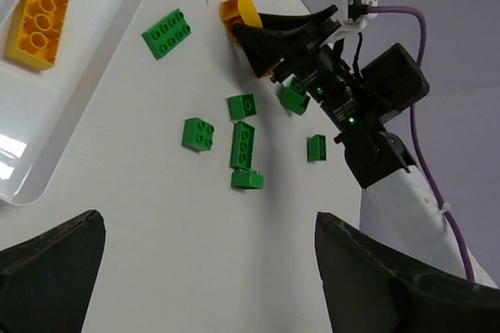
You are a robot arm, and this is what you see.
Q: How much distance separates the camera from the green brick at 172,29?
A. 42.7 cm
B. 27.6 cm
A: A
Q: Tell me how wide the green brick at 172,29 is.
A. 0.6 cm
B. 3.1 cm
C. 1.8 cm
D. 1.1 cm
A: B
